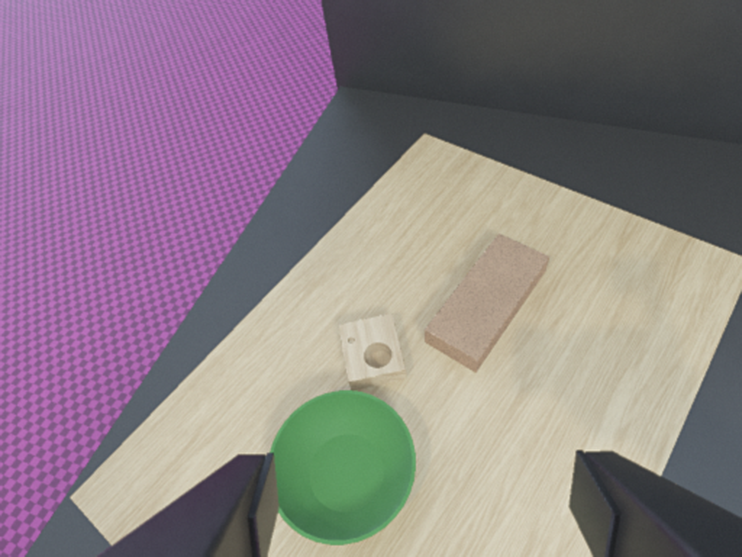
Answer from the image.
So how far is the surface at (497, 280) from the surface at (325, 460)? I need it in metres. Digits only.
0.229
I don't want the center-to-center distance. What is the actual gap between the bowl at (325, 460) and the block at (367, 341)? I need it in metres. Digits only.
0.018
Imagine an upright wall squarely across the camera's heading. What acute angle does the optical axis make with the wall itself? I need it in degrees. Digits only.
36
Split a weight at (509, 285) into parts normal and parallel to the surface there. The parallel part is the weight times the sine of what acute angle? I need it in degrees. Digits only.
0
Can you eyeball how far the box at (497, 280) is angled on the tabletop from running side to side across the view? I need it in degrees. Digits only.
53
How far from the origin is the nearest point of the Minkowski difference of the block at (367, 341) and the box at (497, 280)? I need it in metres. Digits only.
0.025
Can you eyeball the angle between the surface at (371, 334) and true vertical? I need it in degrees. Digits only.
89
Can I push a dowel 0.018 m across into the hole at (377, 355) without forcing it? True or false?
True.
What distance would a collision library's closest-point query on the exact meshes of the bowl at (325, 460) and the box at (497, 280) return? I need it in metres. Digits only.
0.080
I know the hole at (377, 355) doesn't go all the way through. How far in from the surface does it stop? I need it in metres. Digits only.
0.018
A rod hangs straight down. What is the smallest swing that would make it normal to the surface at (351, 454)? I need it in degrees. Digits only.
0
